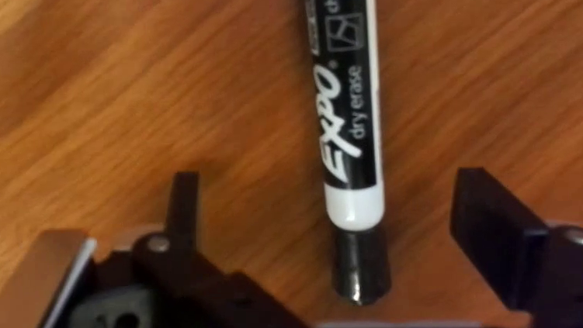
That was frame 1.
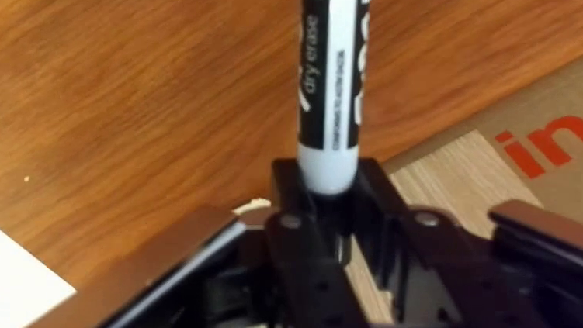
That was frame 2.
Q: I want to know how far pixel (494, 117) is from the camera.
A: The depth is 27 centimeters.
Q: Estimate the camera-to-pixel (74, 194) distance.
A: Roughly 26 centimeters.
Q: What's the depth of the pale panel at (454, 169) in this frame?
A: About 27 centimeters.
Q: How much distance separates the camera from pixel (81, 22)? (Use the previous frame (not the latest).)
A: It's roughly 14 centimeters from the lens.
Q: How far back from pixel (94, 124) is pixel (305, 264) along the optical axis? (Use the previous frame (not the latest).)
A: By about 3 centimeters.
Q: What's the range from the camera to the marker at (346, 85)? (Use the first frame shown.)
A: The depth is 14 centimeters.
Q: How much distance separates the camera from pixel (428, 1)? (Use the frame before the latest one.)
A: It's roughly 16 centimeters from the lens.
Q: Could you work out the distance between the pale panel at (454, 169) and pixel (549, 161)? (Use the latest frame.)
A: Best guess: 4 centimeters.
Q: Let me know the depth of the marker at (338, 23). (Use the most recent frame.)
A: Depth: 13 centimeters.
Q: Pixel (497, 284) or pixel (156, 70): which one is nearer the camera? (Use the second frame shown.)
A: pixel (497, 284)
